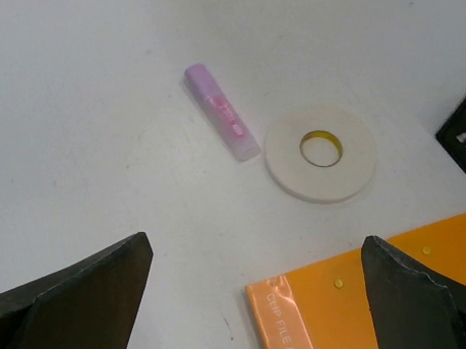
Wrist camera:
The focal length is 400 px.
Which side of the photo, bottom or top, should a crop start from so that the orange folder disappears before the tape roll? Bottom
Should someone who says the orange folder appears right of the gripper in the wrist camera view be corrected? No
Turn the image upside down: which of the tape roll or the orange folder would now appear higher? The orange folder
